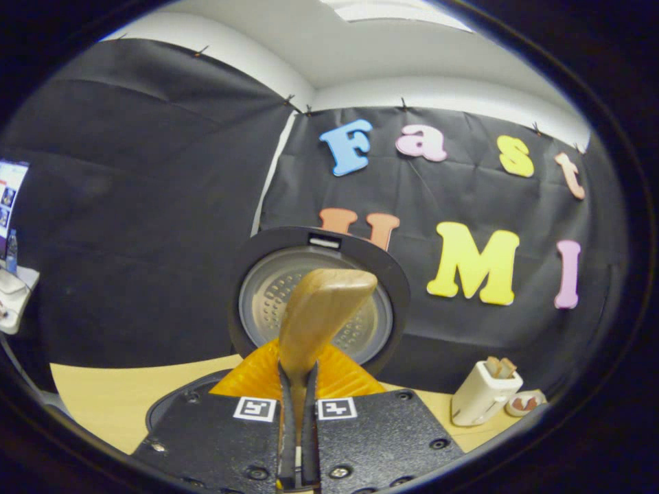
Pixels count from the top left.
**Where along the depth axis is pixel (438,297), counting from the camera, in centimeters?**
Somewhere near 71.9 centimeters.

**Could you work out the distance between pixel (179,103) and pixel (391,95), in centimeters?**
Somewhere around 150.2 centimeters.

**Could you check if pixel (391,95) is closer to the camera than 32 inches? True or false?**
false

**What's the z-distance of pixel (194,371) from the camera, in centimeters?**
Roughly 42.6 centimeters.

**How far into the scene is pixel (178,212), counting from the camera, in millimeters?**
Approximately 744 millimeters.

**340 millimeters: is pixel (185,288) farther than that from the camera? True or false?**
true

